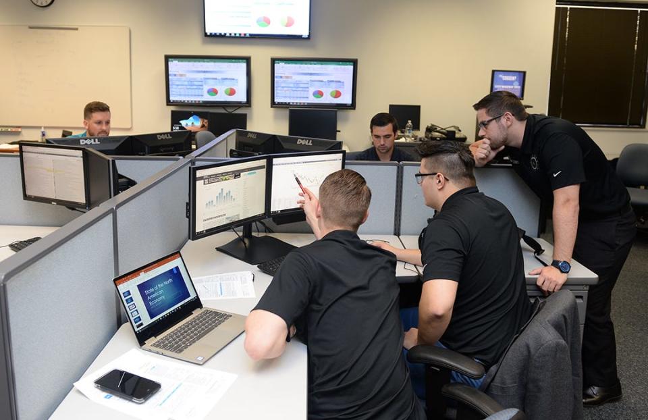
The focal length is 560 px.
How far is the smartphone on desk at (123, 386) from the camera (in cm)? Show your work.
Opposite edges: (99, 377), (153, 395)
Physical span ≈ 13.7 cm
Span in the image = sqrt((153 - 99)^2 + (395 - 377)^2) = 57 px
Distance from the camera = focal length * physical span / span in the image = 560 * 13.7 / 57 = 134.6 cm
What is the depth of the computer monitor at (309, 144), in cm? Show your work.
Opposite edges: (275, 143), (342, 143)
Physical span ≈ 36.2 cm
Span in the image = 342 - 275 = 67 px
Distance from the camera = focal length * physical span / span in the image = 560 * 36.2 / 67 = 302.6 cm
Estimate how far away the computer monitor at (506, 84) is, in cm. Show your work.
Opposite edges: (490, 84), (525, 84)
Physical span ≈ 34.4 cm
Span in the image = 525 - 490 = 35 px
Distance from the camera = focal length * physical span / span in the image = 560 * 34.4 / 35 = 550.4 cm
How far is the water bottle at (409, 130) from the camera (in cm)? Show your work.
Opposite edges: (409, 119), (408, 140)
Physical span ≈ 20.7 cm
Span in the image = sqrt((409 - 408)^2 + (140 - 119)^2) = 21 px
Distance from the camera = focal length * physical span / span in the image = 560 * 20.7 / 21 = 552.0 cm
